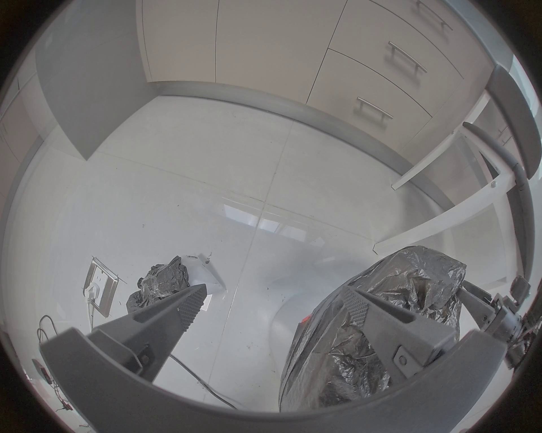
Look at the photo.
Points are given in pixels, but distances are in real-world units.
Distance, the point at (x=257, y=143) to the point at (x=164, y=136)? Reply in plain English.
Measured in 3D, the distance from the point at (x=257, y=143) to the point at (x=164, y=136) is 34.6cm.

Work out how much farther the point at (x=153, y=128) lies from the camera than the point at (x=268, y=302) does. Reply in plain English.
Relative to the point at (x=268, y=302), the point at (x=153, y=128) is further back by 13.5cm.

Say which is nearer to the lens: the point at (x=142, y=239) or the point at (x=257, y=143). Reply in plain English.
The nearer to the camera, of the point at (x=142, y=239) and the point at (x=257, y=143), is the point at (x=142, y=239).

